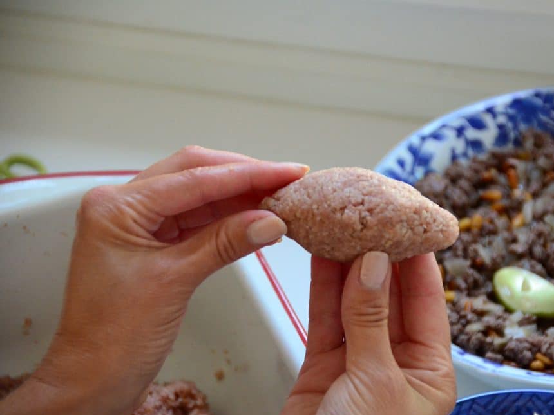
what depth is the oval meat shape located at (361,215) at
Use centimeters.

about 46.7 cm

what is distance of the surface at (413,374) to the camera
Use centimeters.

about 48.6 cm

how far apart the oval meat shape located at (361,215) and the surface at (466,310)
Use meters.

about 0.153 m

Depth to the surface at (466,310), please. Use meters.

about 0.596 m

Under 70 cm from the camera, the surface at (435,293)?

yes

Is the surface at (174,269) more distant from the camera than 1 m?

no

